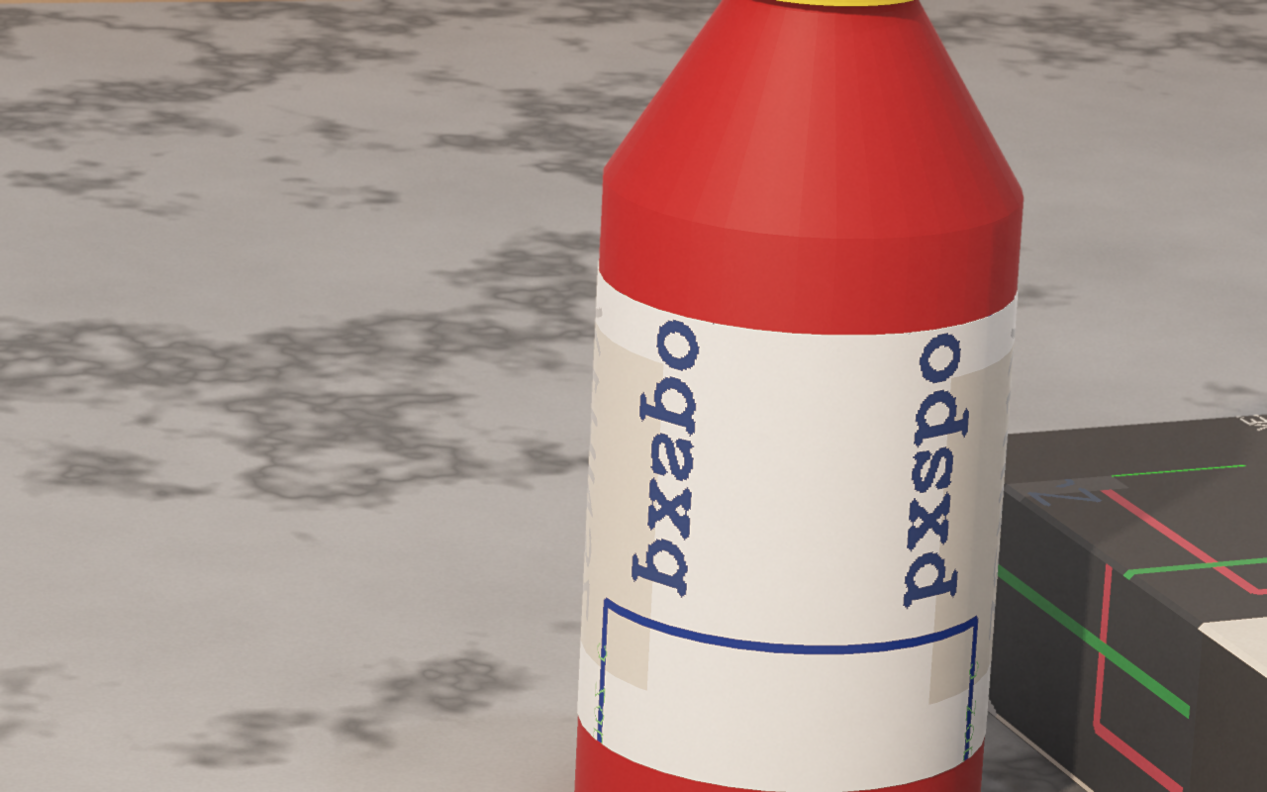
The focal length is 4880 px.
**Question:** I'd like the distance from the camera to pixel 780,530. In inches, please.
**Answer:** The camera is 26.4 in from pixel 780,530.

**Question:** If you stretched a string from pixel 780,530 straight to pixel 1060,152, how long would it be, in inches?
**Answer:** I'd say 17.6 in.

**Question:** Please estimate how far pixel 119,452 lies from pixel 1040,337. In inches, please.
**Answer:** About 7.8 in apart.

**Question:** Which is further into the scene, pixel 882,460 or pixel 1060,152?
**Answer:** Pixel 1060,152 is deeper.

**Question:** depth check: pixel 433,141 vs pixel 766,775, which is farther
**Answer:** Pixel 433,141 is the farther one.

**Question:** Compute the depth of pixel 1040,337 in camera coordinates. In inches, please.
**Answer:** Looks like 37.8 in.

